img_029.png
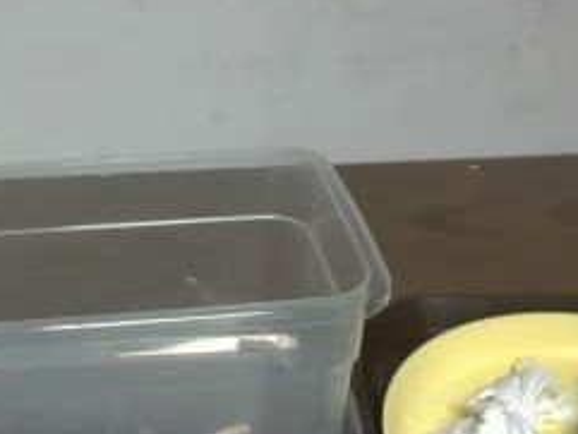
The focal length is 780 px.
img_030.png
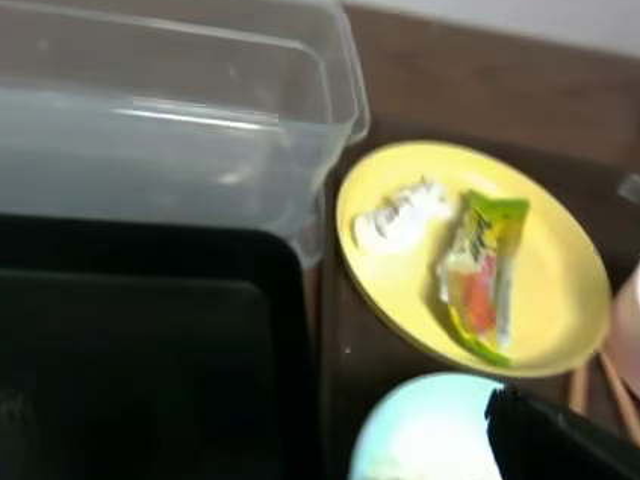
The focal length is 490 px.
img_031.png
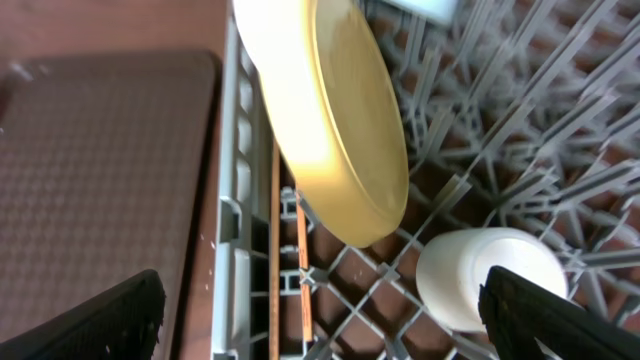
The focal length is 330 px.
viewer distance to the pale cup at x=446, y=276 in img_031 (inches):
7.8
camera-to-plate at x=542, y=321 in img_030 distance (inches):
13.2
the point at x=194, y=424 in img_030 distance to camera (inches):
9.3
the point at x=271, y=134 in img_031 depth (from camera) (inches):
12.9
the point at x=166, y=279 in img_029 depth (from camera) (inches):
15.1
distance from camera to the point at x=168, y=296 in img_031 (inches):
11.9
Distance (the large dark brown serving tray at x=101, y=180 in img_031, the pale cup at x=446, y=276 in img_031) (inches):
14.1
